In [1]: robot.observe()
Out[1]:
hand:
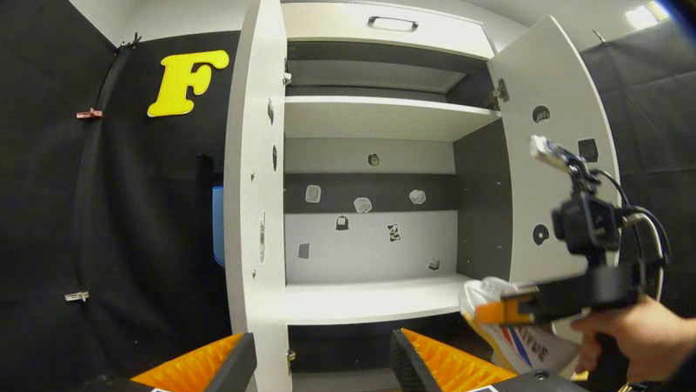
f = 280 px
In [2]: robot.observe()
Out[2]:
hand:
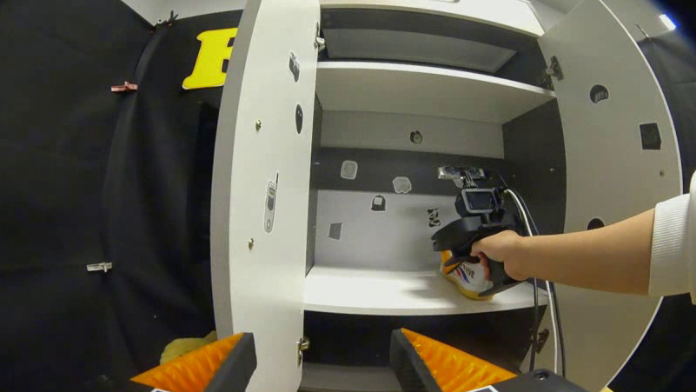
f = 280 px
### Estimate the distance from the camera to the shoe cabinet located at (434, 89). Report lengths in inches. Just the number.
20.0

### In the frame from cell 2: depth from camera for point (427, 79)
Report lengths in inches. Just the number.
18.4

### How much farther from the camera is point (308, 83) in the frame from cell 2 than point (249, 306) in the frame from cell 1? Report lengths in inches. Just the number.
5.9

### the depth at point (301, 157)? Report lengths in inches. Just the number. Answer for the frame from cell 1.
29.7

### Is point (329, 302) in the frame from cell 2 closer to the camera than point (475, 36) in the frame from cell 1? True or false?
True.

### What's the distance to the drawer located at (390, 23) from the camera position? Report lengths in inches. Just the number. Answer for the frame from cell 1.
20.5

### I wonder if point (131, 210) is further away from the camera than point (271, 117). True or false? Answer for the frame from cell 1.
True.

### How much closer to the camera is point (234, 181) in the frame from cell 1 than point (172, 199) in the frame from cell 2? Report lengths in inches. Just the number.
22.3

